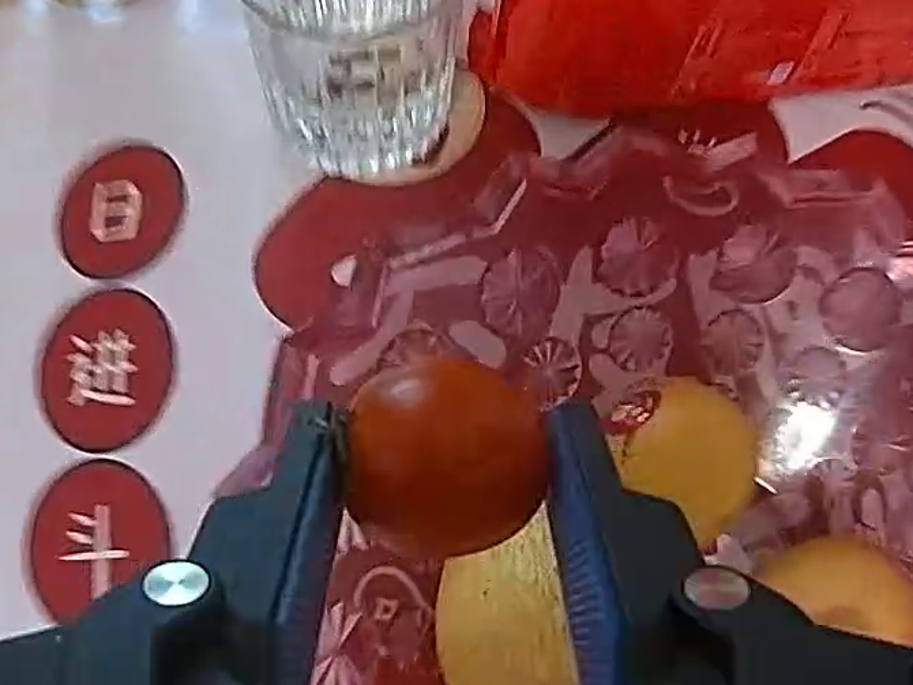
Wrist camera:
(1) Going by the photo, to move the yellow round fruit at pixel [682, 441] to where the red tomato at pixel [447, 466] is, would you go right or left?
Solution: left
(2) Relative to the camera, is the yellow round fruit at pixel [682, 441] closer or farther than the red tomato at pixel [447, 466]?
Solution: farther
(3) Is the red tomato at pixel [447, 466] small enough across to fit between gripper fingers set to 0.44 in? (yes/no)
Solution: no
